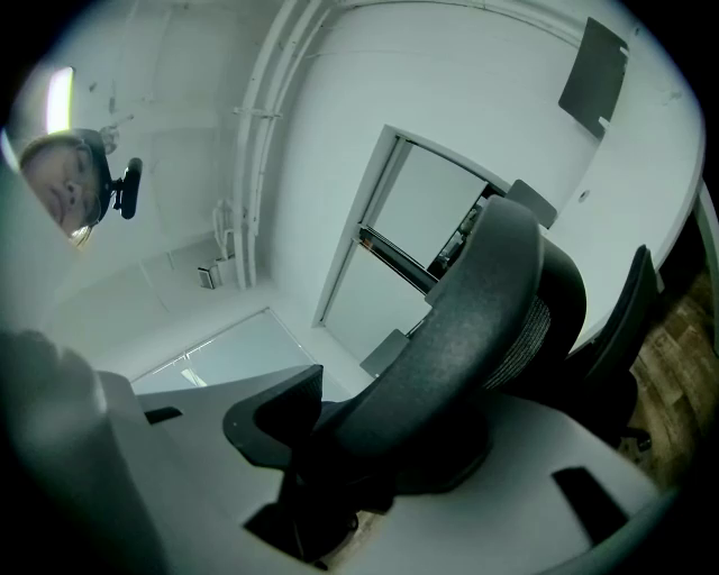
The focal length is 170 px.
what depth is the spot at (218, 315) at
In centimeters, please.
174.2 centimeters
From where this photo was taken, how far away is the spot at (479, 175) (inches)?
29.2 inches
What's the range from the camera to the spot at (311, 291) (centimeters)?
178.8 centimeters
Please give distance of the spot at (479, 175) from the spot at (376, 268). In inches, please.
37.0 inches
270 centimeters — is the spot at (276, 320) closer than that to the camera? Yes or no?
yes
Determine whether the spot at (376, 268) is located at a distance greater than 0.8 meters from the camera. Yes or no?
yes
